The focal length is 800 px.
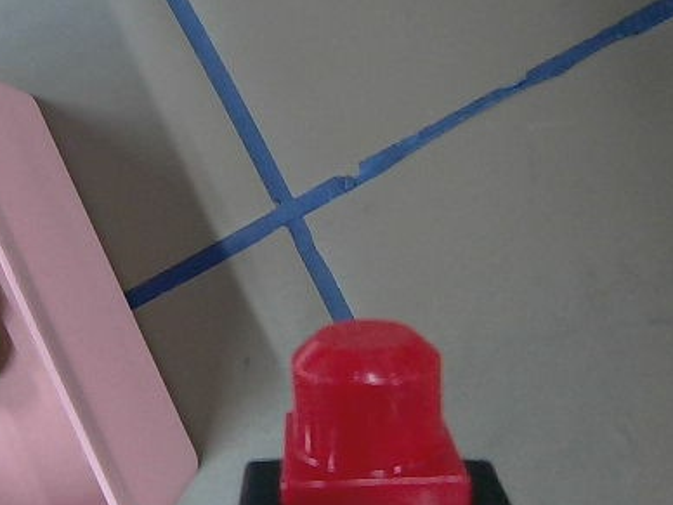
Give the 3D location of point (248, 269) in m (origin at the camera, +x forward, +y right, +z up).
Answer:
(0.403, -0.044, -0.009)

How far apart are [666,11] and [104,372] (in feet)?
0.976

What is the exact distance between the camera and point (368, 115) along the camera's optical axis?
1.264ft

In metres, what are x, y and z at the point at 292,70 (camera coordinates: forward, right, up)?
(0.390, -0.022, 0.090)

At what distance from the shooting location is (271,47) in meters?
0.391

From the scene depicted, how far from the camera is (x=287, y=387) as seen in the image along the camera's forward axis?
15.94 inches

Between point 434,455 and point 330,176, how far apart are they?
0.263 m

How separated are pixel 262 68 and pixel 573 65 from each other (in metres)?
0.147

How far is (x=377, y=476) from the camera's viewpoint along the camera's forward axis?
133 millimetres

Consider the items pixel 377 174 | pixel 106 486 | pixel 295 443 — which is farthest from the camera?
pixel 377 174

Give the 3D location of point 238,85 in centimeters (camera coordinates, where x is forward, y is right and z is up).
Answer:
(39.5, -4.9, 8.3)

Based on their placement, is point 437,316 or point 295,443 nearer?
point 295,443

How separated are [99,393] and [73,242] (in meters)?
0.081

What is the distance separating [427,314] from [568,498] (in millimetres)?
108

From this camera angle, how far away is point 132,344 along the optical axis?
0.396m

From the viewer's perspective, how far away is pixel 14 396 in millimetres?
430

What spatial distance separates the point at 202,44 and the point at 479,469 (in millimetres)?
302

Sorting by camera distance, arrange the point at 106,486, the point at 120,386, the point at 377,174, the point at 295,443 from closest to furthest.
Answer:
1. the point at 295,443
2. the point at 106,486
3. the point at 120,386
4. the point at 377,174

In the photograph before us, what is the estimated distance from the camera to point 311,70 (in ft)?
1.274

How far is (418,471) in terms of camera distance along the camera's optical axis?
134 millimetres

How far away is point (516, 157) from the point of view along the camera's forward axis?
37.5cm

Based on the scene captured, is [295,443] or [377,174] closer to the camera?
[295,443]
